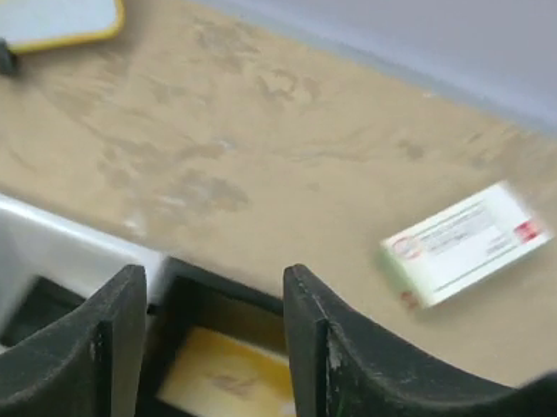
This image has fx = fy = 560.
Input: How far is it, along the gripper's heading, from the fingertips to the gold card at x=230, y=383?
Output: ~6.3 cm
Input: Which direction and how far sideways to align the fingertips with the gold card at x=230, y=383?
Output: 0.9 cm to the right
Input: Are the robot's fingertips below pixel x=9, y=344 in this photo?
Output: no
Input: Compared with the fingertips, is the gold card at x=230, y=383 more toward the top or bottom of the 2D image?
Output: bottom
